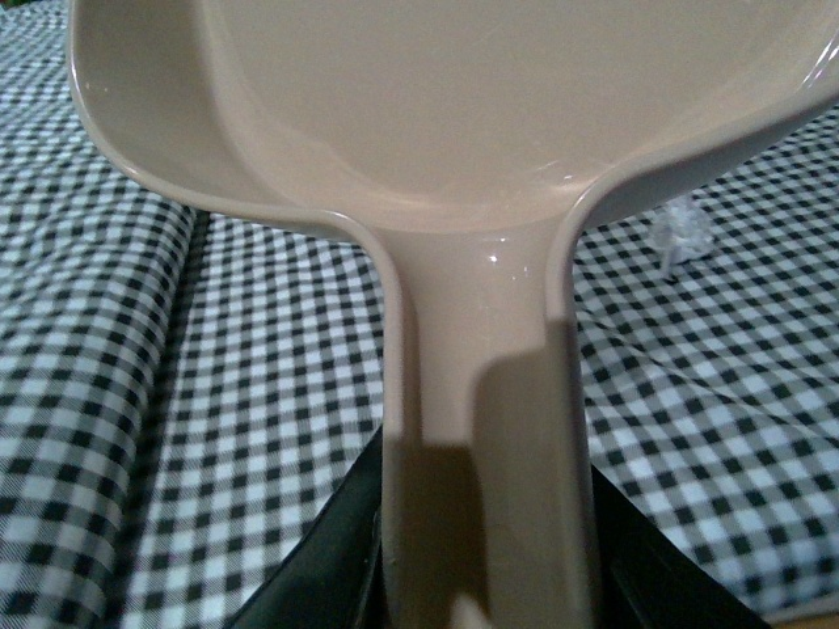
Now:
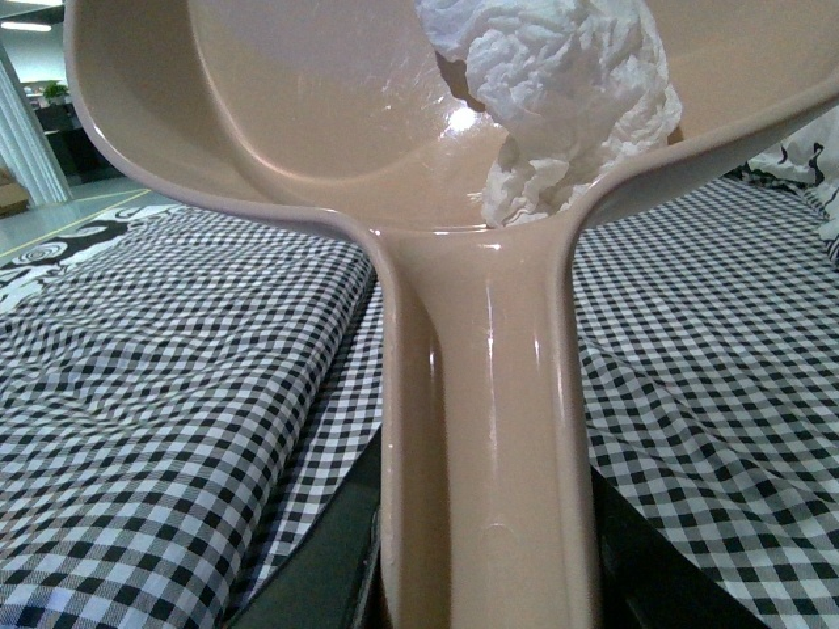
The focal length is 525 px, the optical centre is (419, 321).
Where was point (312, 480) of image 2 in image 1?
[193, 394]
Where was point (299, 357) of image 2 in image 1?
[145, 246]
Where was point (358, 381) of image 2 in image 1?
[226, 269]
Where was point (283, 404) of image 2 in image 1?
[136, 309]
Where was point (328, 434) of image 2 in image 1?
[201, 337]
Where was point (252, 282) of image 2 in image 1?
[56, 154]
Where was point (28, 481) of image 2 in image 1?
out of view
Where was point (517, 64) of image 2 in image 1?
out of view
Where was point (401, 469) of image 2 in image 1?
moved
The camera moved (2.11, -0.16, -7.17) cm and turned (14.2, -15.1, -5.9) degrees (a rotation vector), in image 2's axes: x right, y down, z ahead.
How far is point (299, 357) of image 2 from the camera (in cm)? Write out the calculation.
Same point in image 1: (145, 246)
Lens distortion: small
Corrected for the turn = (145, 246) rotated by (-14.2, 15.1, 5.9) degrees = (307, 360)
Parallax in x = 307 - 299 = 8 px, too small to triangulate
Depth ≈ 55.6 cm
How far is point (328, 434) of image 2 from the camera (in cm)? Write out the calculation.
Same point in image 1: (201, 337)
Lens distortion: small
Corrected for the turn = (201, 337) rotated by (-14.2, 15.1, 5.9) degrees = (339, 450)
Parallax in y = 450 - 434 = 16 px
Pixels from centre = 450 - 321 = 129 px
Depth = (focal length * move down - pixels from centre * move ahead) / parallax = (525 * (-0.16) - 129 * (-7.17)) / 16 = (-84 - (-924.93)) / 16 = 840.93 / 16 = 52.6 cm
